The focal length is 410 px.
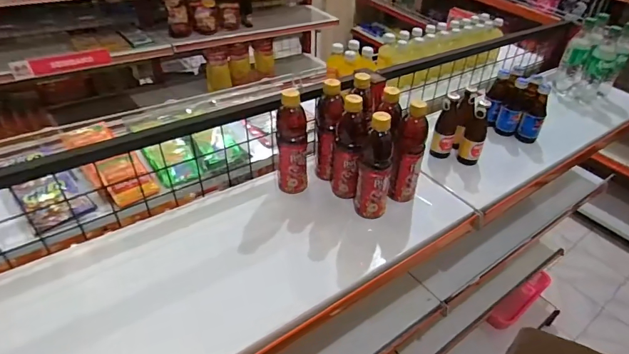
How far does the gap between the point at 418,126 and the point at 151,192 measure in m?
0.486

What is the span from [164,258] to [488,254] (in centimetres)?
76.3

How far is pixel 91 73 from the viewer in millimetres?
2205

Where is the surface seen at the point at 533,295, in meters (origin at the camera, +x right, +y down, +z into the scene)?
(0.920, 0.498, 1.590)

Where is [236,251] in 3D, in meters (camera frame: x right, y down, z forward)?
(-0.124, 0.123, 0.674)

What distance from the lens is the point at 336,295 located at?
59.9cm

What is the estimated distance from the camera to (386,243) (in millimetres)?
681

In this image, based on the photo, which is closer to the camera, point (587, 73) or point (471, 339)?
point (587, 73)

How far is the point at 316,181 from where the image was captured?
0.811m

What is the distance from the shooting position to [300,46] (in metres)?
2.536

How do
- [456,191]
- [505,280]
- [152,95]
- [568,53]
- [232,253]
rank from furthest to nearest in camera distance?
[152,95] > [505,280] > [568,53] > [456,191] > [232,253]

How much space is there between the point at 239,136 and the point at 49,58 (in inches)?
44.40

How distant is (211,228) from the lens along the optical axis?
69.1 centimetres

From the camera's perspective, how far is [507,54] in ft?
3.750

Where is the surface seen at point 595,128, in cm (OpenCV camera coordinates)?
(76.6, -13.1, 104.6)

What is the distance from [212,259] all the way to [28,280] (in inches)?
9.63

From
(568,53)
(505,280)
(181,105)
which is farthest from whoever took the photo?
(505,280)

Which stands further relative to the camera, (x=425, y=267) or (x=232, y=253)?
(x=425, y=267)

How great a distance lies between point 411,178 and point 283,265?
0.272m

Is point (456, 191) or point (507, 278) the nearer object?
point (456, 191)

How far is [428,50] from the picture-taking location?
107.2 centimetres

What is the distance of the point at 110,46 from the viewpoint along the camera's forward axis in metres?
1.716

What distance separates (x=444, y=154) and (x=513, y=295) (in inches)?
41.18
